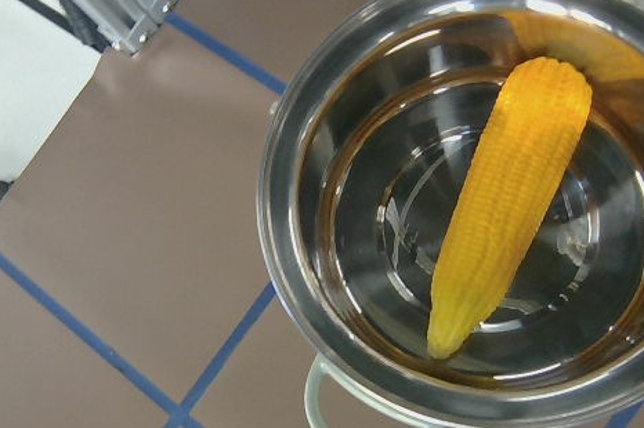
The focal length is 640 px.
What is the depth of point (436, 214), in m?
0.414
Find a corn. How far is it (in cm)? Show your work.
Pixel: (528, 140)
Endpoints: (438, 358), (561, 62)
Size in pixels = sqrt((561 - 438)**2 + (358 - 62)**2) = 321 px
Real size ~ 18.0 cm
Distance from the camera = focal length * real size / size in pixels = 640 * 18.0 / 321 = 35.9 cm
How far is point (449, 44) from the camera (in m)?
0.369
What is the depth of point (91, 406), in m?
0.485
